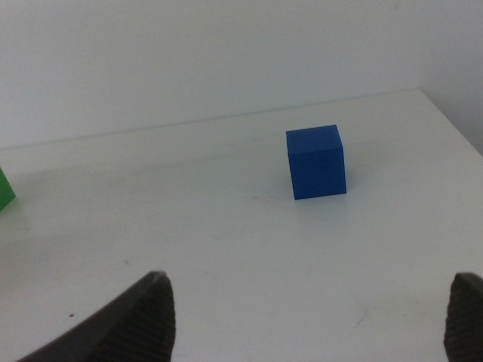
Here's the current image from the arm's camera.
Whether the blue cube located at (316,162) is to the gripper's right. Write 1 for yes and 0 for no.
1
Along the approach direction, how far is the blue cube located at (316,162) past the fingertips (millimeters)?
Still 294 mm.
